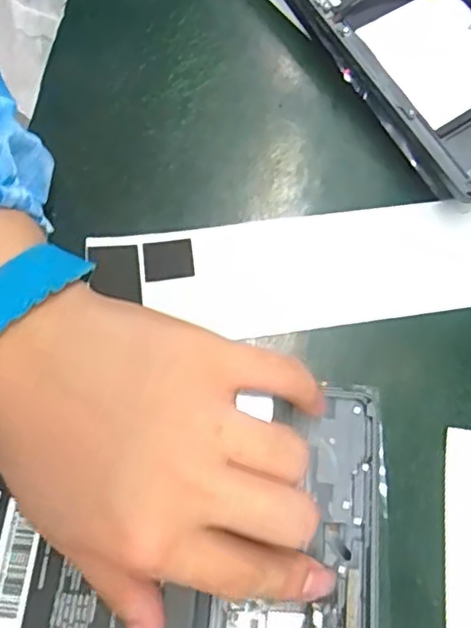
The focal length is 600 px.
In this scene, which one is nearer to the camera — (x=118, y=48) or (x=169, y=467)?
(x=169, y=467)

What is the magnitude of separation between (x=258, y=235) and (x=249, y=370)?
0.105 meters

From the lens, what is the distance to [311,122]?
1.075 feet

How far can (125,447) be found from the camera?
21.1 cm

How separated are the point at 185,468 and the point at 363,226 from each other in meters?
0.168

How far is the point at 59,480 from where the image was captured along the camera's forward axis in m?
0.213

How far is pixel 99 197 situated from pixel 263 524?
6.84 inches

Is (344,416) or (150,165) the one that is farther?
(150,165)

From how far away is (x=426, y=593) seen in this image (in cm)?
29.2

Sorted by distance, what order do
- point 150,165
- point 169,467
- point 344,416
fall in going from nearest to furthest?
point 169,467 < point 344,416 < point 150,165

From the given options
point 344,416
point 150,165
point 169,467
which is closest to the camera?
point 169,467

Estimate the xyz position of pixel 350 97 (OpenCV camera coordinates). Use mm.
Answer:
(65, -122, 315)

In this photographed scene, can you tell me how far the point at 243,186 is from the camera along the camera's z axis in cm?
31.8

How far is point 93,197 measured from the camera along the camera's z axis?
306 millimetres

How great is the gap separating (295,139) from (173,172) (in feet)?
0.235

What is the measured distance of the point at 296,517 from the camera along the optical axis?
224 mm

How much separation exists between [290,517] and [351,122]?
203mm

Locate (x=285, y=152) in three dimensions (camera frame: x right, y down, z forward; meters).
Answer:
(0.028, -0.092, 0.323)

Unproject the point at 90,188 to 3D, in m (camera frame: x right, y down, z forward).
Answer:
(-0.074, -0.067, 0.306)

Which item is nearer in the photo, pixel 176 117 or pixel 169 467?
pixel 169 467

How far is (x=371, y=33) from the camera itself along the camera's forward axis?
1.040 ft

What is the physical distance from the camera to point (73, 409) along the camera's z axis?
210 millimetres

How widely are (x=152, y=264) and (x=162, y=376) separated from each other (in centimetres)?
10.4
